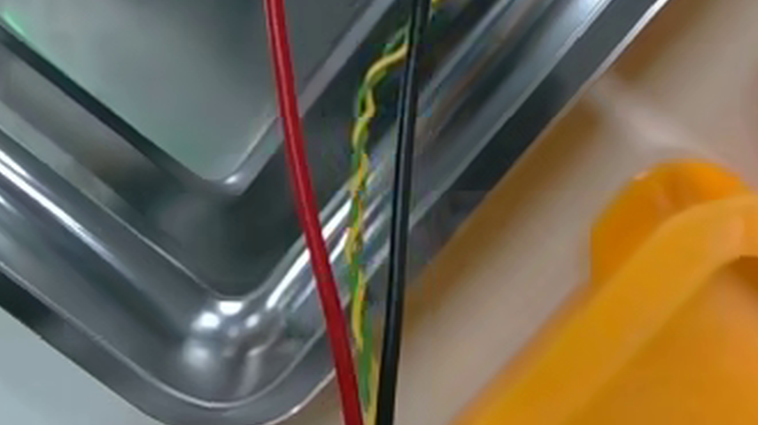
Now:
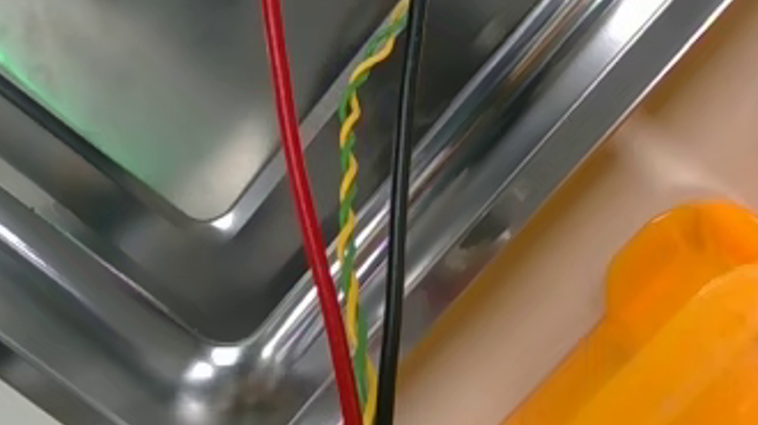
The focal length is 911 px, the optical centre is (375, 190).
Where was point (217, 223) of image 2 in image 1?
[224, 183]
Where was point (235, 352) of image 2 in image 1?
[241, 304]
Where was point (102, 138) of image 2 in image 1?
[119, 103]
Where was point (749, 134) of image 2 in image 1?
[724, 96]
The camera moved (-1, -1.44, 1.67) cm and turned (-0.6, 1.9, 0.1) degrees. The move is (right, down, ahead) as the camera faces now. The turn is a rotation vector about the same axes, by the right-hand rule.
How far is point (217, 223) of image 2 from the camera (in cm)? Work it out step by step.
Same point in image 1: (224, 183)
Lens distortion: small
With the camera's turn undone = (224, 183) rotated by (0.6, -1.9, -0.1) degrees = (193, 174)
Parallax in y = 174 - 223 = -49 px
Pixels from centre = 174 - 190 = -16 px
Depth = (focal length * move down - pixels from centre * move ahead) / parallax = (911 * (-1.44) - (-16) * 1.67) / (-49) = (-1311.84 - (-26.72)) / (-49) = -1285.12 / (-49) = 26.2 cm
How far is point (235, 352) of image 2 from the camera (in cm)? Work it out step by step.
Same point in image 1: (241, 304)
Lens distortion: small
With the camera's turn undone = (241, 304) rotated by (0.6, -1.9, -0.1) degrees = (210, 295)
Parallax in y = 295 - 352 = -57 px
Pixels from centre = 295 - 190 = 105 px
Depth = (focal length * move down - pixels from centre * move ahead) / parallax = (911 * (-1.44) - 105 * 1.67) / (-57) = (-1311.84 - 175.35) / (-57) = -1487.19 / (-57) = 26.1 cm
